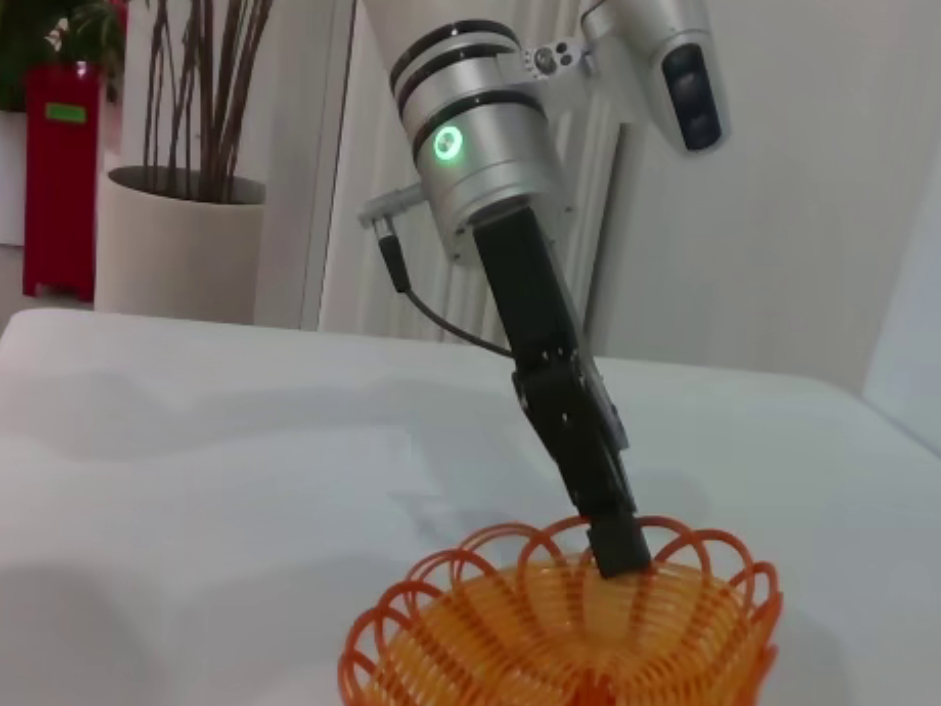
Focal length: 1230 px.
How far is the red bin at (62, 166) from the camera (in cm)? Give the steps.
Actual size ≈ 60.2 cm
Edges: (62, 293), (64, 66)
Apparent size = √((64 - 62)² + (293 - 66)²) = 227 px
Depth = focal length · actual size / apparent size = 1230 · 60.2 / 227 = 326.2 cm
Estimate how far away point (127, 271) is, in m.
2.546
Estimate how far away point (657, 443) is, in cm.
77.6
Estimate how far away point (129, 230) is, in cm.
251.3
